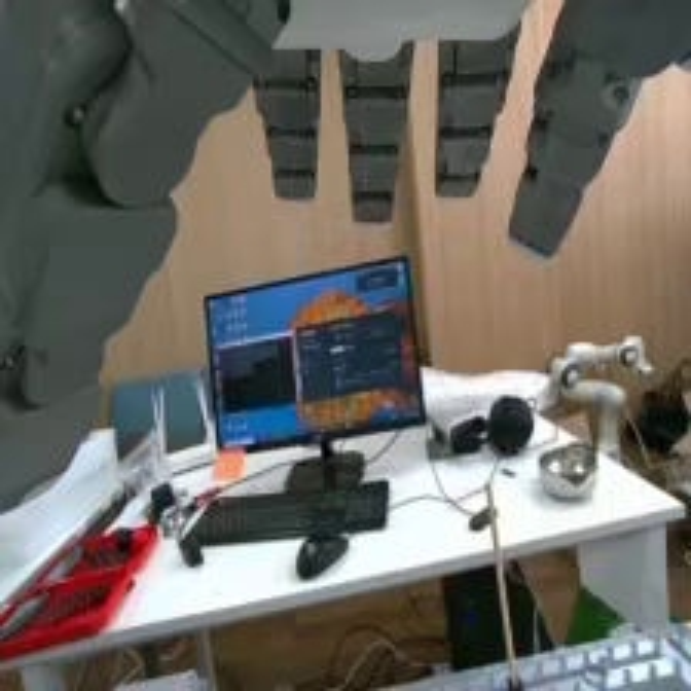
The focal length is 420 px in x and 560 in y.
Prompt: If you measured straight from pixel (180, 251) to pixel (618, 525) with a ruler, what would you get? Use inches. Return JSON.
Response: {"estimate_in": 102.1}

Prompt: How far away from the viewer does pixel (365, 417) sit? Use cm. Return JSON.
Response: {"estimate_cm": 107.2}

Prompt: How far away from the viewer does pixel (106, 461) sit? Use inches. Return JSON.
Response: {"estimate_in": 50.0}

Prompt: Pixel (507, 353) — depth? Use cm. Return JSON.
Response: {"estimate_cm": 267.4}

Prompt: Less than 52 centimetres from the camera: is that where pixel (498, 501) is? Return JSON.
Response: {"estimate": false}

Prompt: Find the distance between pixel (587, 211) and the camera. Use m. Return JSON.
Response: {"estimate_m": 2.710}

